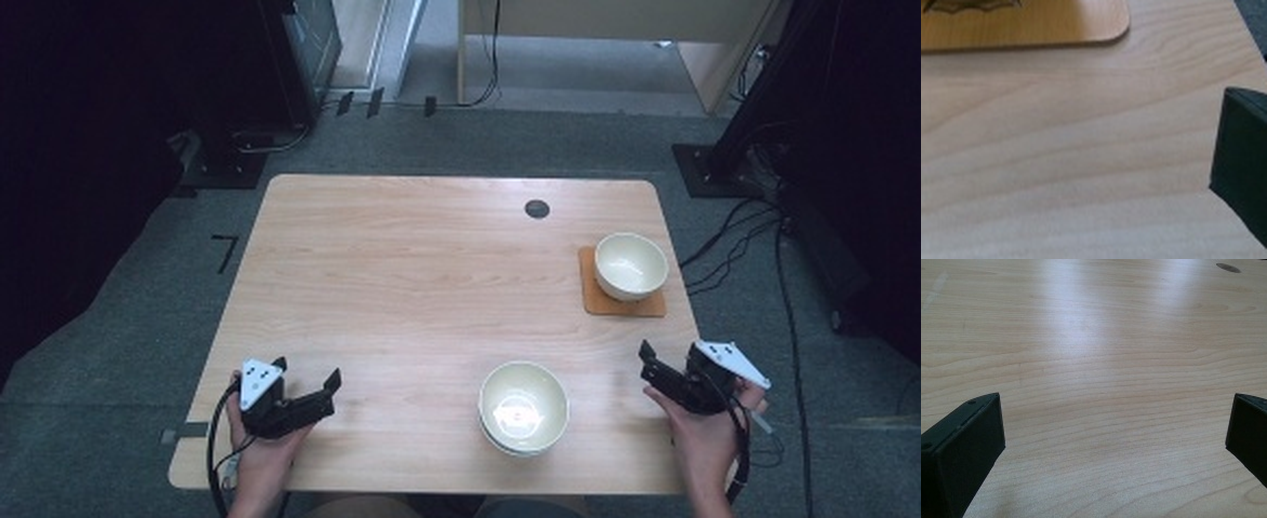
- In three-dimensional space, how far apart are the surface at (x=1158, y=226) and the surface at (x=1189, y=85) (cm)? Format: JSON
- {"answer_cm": 5.9}
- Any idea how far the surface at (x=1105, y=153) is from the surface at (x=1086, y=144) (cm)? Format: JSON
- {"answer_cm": 0.7}
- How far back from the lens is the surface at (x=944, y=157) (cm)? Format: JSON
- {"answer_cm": 15.5}
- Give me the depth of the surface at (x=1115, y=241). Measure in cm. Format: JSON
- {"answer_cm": 14.0}
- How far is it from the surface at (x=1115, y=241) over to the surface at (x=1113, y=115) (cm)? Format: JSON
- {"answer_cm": 4.7}
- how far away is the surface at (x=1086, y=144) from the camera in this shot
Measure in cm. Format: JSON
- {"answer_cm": 15.9}
